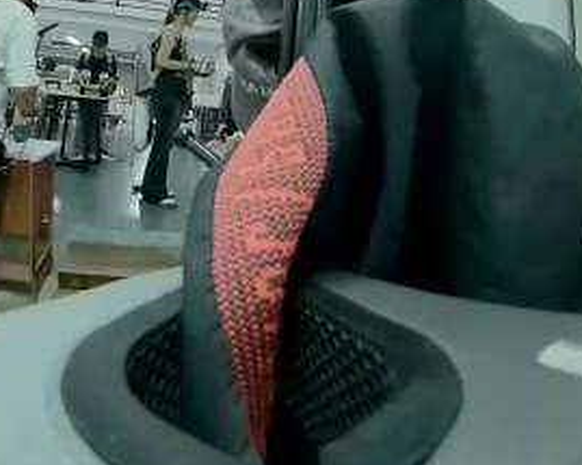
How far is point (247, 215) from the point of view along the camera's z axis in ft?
0.281

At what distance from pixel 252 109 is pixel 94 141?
10.799 feet

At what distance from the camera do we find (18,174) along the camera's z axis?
1.179 m

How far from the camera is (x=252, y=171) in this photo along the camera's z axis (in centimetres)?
8.8

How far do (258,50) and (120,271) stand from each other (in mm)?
1699

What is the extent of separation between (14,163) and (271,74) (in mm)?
1499

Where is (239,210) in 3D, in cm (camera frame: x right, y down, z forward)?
(-1.3, -0.5, 8.6)

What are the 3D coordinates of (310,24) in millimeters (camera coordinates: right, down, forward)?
(18, -145, 200)

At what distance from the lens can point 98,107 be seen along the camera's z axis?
105.44 inches

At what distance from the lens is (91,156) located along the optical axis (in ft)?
9.700

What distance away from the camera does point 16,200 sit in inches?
48.39

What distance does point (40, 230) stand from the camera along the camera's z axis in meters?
1.446

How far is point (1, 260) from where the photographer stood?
4.636ft

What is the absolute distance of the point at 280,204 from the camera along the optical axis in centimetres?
8.6

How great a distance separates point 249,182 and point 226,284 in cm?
2.7

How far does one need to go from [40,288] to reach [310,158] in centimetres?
196.5

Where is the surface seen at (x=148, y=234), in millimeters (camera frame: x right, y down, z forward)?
(-906, 53, 2052)
